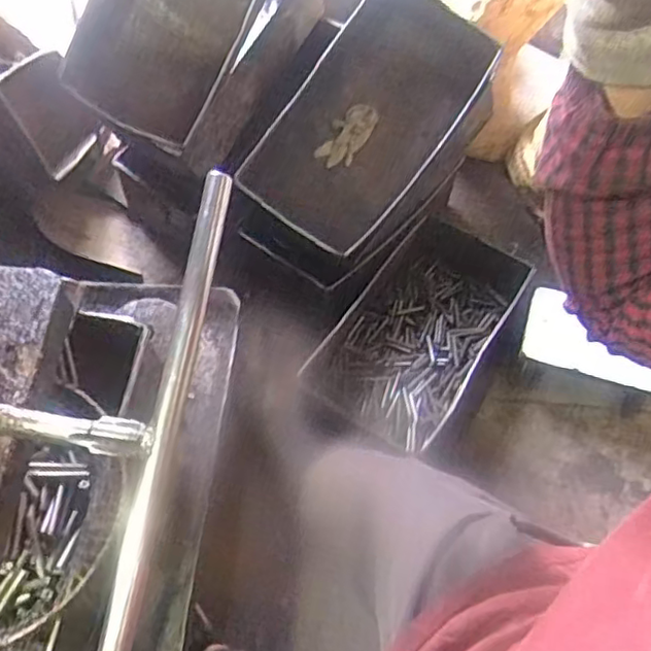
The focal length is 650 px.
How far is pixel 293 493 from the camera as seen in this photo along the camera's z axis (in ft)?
4.784

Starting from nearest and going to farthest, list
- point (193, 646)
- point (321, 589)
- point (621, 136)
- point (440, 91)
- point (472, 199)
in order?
point (621, 136) < point (193, 646) < point (321, 589) < point (440, 91) < point (472, 199)

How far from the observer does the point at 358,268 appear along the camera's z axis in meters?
1.598

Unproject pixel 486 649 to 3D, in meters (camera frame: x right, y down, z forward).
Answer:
(0.138, 0.276, 0.556)

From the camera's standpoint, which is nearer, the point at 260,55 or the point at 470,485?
the point at 470,485

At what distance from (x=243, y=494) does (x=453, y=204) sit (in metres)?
1.092

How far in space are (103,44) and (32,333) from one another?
1.366 m

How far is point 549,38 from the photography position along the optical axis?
2235mm

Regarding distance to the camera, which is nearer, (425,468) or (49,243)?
(425,468)

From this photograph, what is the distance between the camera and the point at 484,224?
2.011m

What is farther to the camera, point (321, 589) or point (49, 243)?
point (49, 243)

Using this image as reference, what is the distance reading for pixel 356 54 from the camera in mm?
1559

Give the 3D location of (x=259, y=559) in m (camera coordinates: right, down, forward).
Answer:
(-0.141, 0.499, 1.386)

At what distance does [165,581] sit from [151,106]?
4.356 ft

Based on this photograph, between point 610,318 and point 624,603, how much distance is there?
0.181m

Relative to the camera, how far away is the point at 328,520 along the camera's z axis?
1442mm

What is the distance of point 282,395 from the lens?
151.5 cm

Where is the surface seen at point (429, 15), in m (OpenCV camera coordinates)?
(0.242, -0.725, 1.524)

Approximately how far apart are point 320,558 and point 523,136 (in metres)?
1.417

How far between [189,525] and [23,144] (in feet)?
3.603

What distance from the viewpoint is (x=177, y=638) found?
90.5 centimetres

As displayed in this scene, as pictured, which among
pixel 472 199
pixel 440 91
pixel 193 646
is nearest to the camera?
pixel 193 646

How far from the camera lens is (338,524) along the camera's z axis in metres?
1.440
